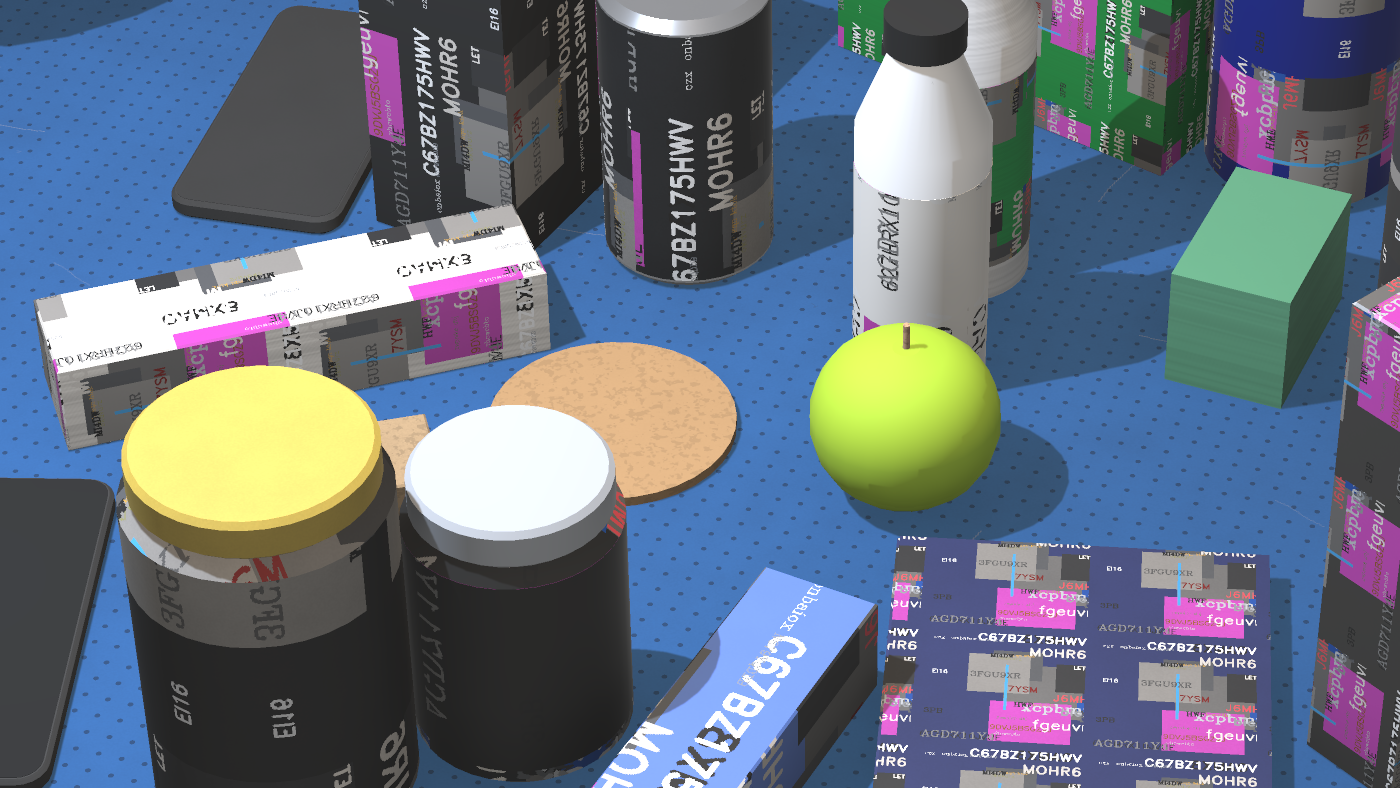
Which is nearer in depth, point (129, 492) or the box near (299, 317)? Reply in plain English.
Point (129, 492) is nearer the lens.
Need depth of point (801, 354) from the camera. Report lengths in cm. Round it. Reply in plain English.
Depth: 154 cm.
Point (765, 715) — depth (cm)? Round it. Reply in plain English.
The depth is 132 cm.
Give the depth of point (308, 105) relative to the camera. Report lengths in cm. Round it. Reply in plain English.
Close to 166 cm.
Nearer to camera: the jar near (267, 586), or the block near (1257, 287)? Reply in plain English.
Looks like the jar.
Estimate how far from the lens point (136, 526) is. Report lengths in cm. Round it. Reply in plain English.
Somewhere near 126 cm.
Find the distance between point (1183, 702) and the camera. Report lengths in cm. Round it. Reply in plain English.
The camera is 137 cm from point (1183, 702).
In this picture, how far from the camera is point (110, 483) (cm)? Round it. Reply in plain English.
Approximately 148 cm.
